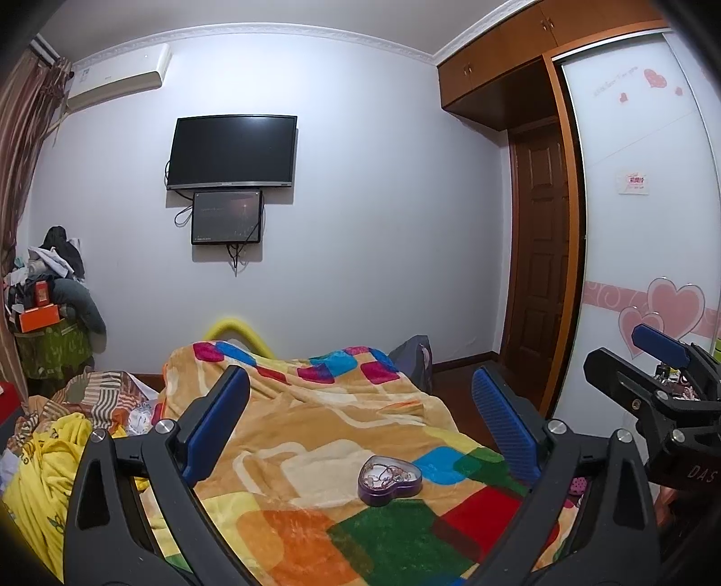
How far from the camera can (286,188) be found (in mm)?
1443

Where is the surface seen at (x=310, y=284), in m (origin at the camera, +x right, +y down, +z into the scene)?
(-0.288, -0.035, 1.578)

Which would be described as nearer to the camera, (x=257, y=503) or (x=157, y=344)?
(x=257, y=503)

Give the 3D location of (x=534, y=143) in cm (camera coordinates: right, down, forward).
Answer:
(133.7, -113.4, 160.1)

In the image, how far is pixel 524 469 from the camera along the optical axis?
66mm

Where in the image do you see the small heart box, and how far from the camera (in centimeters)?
(390,479), 35.4 centimeters

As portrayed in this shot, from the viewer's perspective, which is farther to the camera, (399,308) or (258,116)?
(399,308)

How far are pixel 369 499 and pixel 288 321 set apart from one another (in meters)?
1.325

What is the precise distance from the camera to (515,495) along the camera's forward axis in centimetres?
29.5

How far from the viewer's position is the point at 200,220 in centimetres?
124.1

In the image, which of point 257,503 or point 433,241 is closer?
point 257,503

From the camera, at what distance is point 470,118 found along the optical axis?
1776mm

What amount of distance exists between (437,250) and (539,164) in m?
1.083

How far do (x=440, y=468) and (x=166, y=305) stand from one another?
154.7 cm

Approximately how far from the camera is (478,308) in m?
2.079

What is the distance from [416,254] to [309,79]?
1359 millimetres

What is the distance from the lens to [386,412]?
65.9 centimetres

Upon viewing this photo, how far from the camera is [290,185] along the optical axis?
1.390 m
